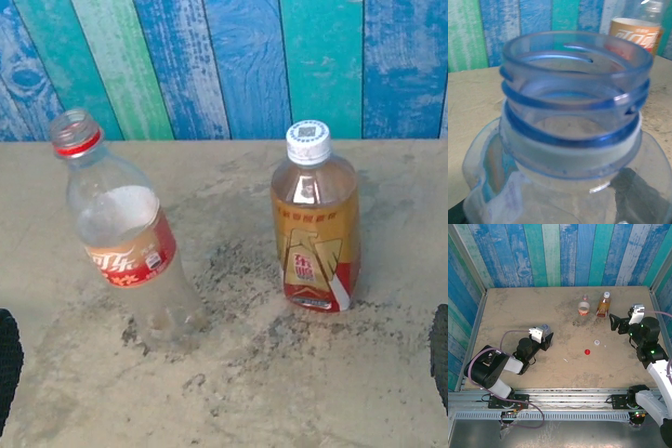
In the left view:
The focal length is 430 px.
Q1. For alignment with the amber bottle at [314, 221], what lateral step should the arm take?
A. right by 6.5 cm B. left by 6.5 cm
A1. A

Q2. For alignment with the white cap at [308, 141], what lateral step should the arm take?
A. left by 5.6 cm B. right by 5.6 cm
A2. B

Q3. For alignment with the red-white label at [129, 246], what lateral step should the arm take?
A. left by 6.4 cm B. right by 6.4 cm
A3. A

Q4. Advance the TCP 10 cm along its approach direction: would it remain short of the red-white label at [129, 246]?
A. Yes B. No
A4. A

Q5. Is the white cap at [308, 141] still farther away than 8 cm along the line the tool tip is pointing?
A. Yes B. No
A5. A

